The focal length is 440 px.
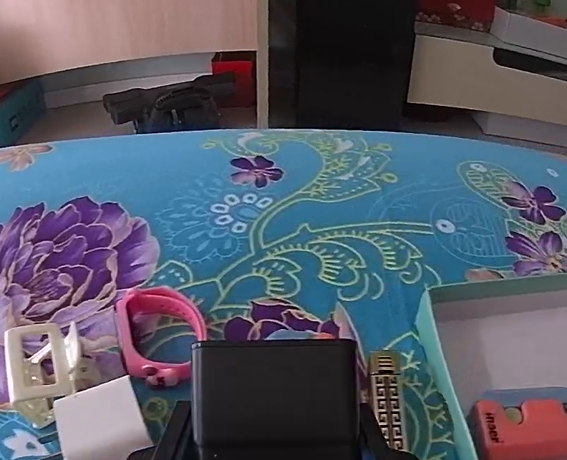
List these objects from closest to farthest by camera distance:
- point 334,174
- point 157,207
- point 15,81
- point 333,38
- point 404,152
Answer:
1. point 157,207
2. point 334,174
3. point 404,152
4. point 333,38
5. point 15,81

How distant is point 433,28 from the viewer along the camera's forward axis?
124.2 cm

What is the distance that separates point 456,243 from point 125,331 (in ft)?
0.770

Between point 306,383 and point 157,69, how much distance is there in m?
1.633

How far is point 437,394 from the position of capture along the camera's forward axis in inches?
8.49

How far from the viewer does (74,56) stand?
1.309 metres

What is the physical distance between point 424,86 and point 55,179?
1.177 meters

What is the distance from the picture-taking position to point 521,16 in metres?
1.152

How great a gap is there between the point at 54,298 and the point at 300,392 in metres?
0.229

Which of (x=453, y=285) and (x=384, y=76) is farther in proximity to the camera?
(x=384, y=76)

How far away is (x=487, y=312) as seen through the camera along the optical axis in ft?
0.826

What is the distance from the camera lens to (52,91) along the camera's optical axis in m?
1.545

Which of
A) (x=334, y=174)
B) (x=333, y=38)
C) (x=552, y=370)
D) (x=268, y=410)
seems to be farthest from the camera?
(x=333, y=38)

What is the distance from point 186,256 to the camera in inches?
11.46

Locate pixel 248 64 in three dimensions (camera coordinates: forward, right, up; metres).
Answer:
(1.375, -0.109, 0.550)

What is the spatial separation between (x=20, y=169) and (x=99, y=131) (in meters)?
1.088

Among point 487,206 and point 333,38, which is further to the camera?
point 333,38

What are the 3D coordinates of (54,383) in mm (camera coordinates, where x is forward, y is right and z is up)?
(199, -121, -78)

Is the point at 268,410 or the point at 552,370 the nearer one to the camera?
the point at 268,410

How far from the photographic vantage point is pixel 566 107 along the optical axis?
127.0 centimetres

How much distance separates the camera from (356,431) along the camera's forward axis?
93mm

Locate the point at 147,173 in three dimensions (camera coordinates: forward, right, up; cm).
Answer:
(37.0, -11.8, 5.2)

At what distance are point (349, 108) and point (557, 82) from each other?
73.4cm
